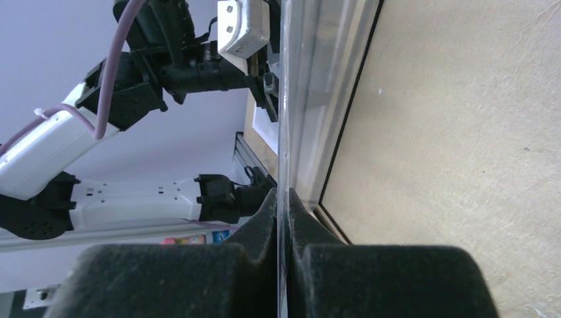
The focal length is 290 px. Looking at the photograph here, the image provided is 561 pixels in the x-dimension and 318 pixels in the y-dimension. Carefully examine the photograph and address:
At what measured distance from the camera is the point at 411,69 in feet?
0.905

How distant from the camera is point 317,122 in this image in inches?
15.38

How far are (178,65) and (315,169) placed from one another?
222mm

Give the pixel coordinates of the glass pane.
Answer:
[318, 79]

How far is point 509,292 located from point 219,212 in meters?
0.434

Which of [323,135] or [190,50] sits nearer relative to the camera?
[190,50]

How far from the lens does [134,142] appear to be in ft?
2.446

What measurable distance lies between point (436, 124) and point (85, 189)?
500 millimetres

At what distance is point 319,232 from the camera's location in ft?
0.285

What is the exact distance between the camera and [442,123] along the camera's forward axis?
0.808ft

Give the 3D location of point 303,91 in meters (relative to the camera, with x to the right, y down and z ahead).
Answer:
(0.024, -0.098, 0.386)

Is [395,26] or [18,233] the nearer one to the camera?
[395,26]

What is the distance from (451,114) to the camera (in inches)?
9.42

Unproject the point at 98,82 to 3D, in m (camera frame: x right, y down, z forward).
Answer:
(-0.211, -0.092, 0.321)

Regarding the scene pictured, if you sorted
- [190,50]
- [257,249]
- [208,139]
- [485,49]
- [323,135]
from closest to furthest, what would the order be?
1. [257,249]
2. [485,49]
3. [190,50]
4. [323,135]
5. [208,139]

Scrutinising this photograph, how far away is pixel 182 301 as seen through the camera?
0.030 metres

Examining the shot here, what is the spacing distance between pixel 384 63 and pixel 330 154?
0.139 metres

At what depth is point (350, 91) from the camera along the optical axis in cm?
35.8
